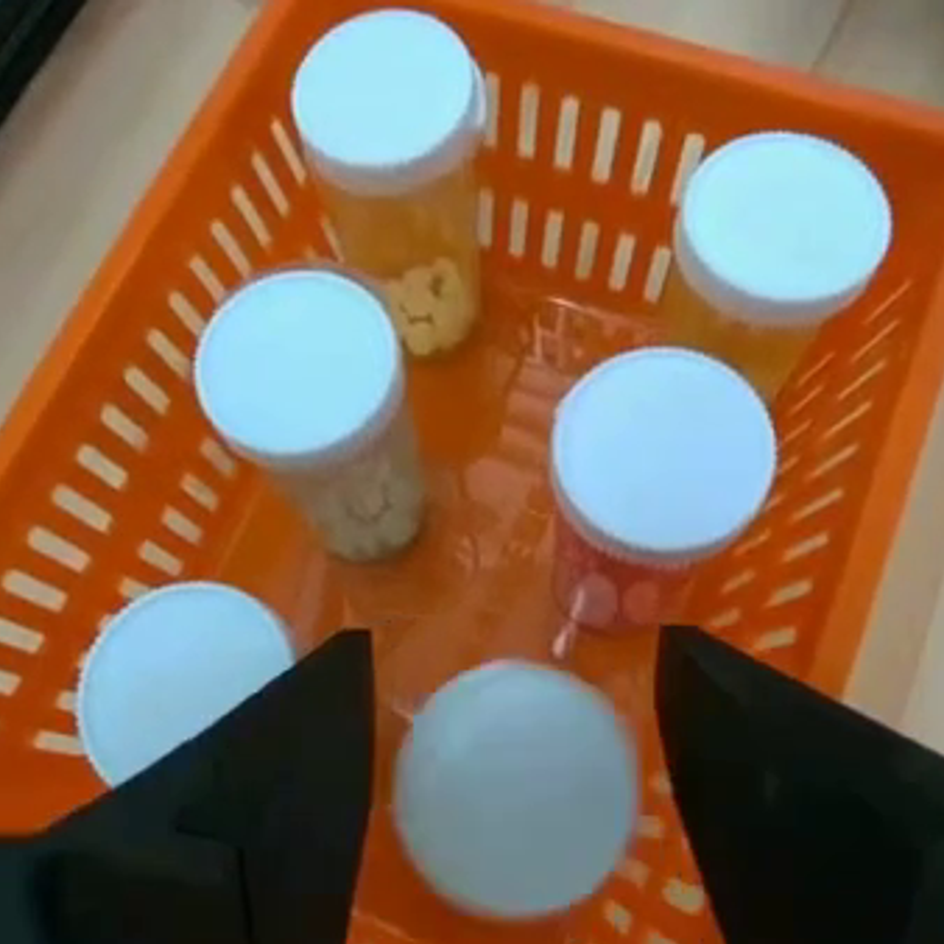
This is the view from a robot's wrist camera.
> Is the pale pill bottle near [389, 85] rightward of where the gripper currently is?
No.
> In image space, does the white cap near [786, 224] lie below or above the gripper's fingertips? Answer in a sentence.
The white cap near [786, 224] appears above the gripper's fingertips in the 2D image.
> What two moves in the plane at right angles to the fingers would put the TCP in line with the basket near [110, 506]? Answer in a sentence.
I'd say 6.3 cm to the left and 0.8 cm up.
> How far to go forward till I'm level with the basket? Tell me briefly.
Looks like 3.7 cm.
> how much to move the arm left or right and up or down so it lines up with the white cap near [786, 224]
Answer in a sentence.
Go 3.3 cm to the right and 5.1 cm up.
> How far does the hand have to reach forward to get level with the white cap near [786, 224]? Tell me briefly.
The white cap near [786, 224]: 2.3 cm.
